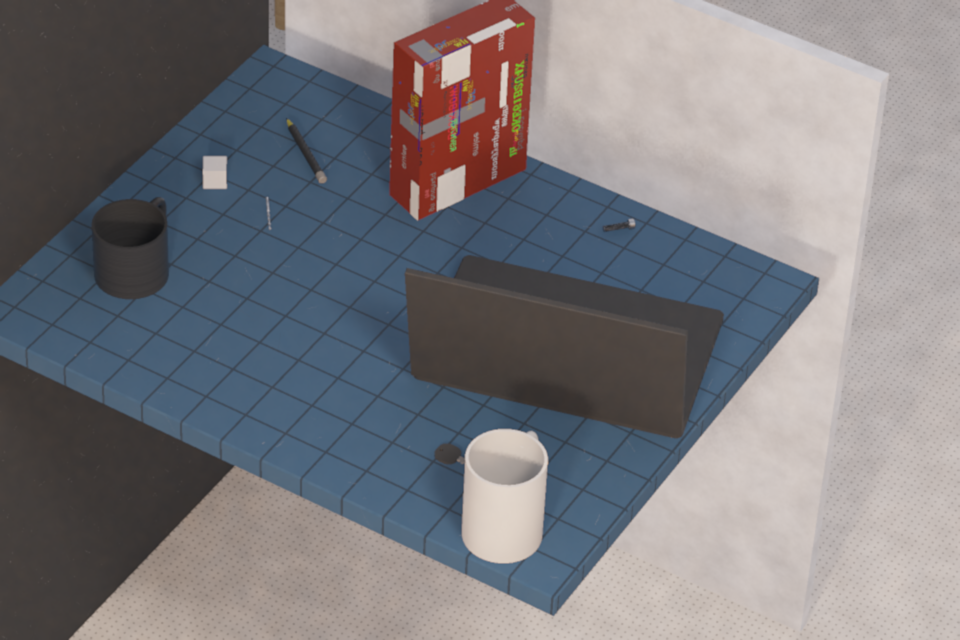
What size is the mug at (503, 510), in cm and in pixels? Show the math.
Physical size ≈ 14.1 cm
Endpoints: (501, 562), (507, 429)
Size in pixels = √((507 - 501)² + (562 - 429)²) = 133 px
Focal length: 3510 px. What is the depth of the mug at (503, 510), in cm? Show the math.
Distance = focal length · physical size / size in pixels = 3510 · 14.1 / 133 = 372.1 cm
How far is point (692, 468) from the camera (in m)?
4.513
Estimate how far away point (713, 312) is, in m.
4.011
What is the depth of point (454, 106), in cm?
404.6
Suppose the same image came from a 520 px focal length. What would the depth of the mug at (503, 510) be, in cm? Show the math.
Distance = focal length · physical size / size in pixels = 520 · 14.1 / 133 = 55.1 cm
